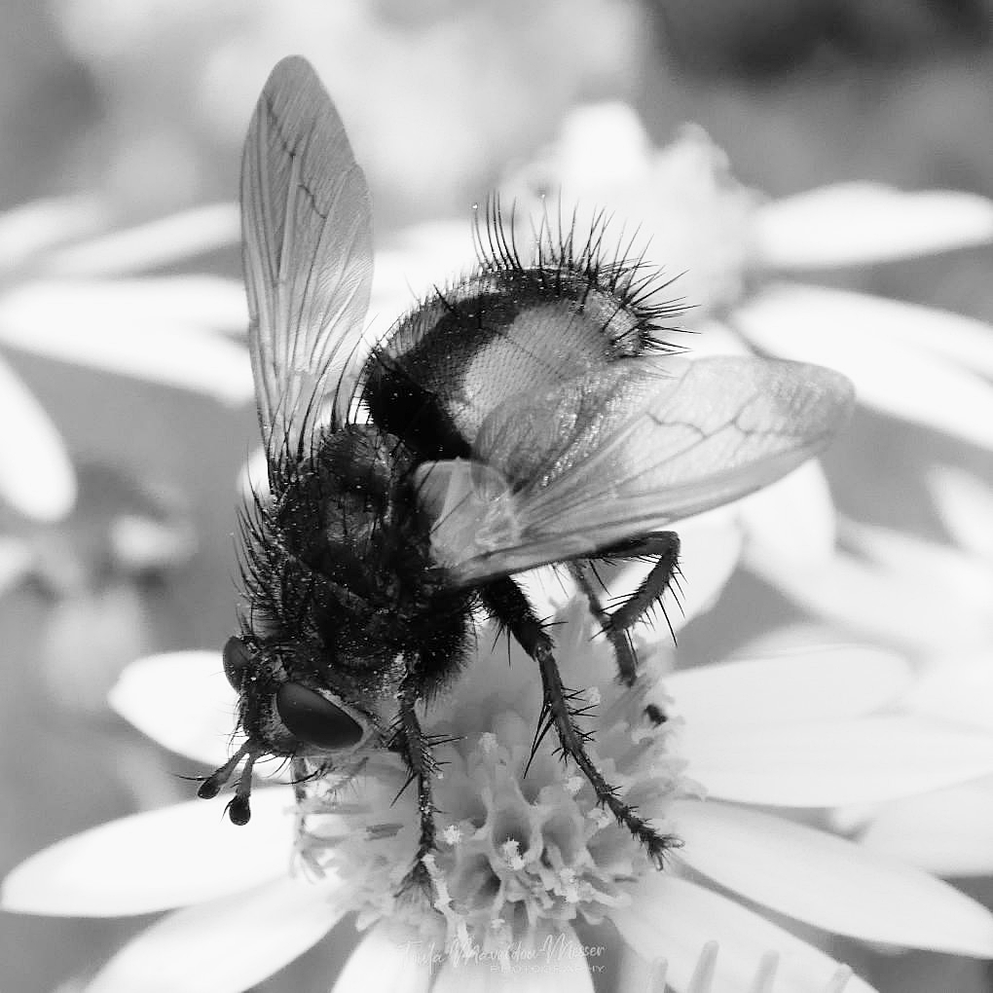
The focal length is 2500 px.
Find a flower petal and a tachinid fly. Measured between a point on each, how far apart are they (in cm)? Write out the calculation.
Flower petal: pixel (789, 686), depth ≈ 5.8 cm
Tachinid fly: pixel (456, 462), depth ≈ 4.9 cm
Gap in the image plane ≈ 0.9 cm
Depth gap = 5.8 - 4.9 = 0.9 cm
Distance = √(gap in the image plane² + depth gap²) = √(0.9² + 0.9²) = 1.3 cm
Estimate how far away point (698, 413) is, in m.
0.046
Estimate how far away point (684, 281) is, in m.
0.075
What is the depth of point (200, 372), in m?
0.073
